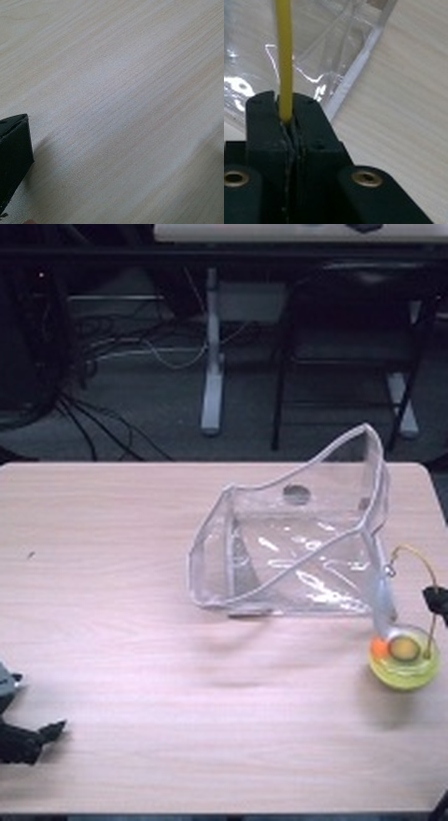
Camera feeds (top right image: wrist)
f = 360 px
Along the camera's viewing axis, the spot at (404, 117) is 0.37 meters out.
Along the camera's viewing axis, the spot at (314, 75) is 0.35 meters out.
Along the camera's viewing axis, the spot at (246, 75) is 0.33 meters out.
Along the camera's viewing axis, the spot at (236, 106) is 0.31 meters out.
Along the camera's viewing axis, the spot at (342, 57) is 0.38 meters out.
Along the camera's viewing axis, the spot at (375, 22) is 0.41 meters out.
